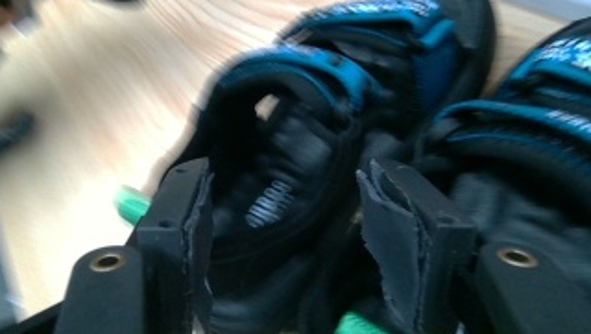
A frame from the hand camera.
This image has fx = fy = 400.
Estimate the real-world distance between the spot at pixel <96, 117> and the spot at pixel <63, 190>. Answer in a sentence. The distance separating the spot at pixel <96, 117> and the spot at pixel <63, 190> is roughly 2.2 inches.
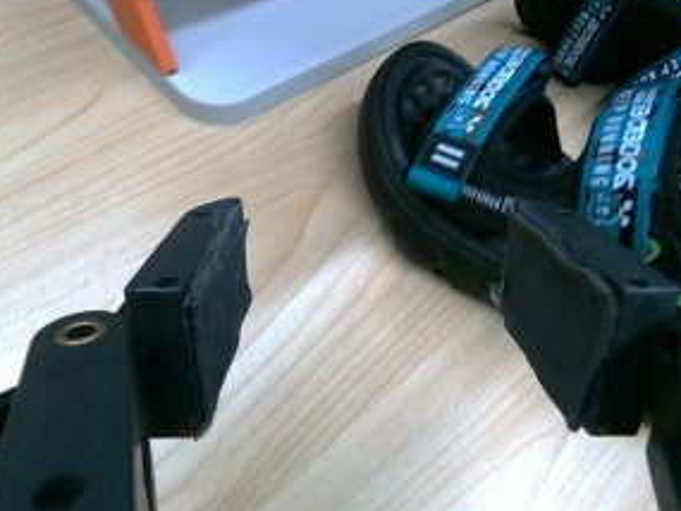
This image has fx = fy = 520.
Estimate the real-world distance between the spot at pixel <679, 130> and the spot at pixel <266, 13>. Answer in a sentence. The distance separating the spot at pixel <679, 130> and the spot at pixel <266, 13> is roughly 7.9 inches.
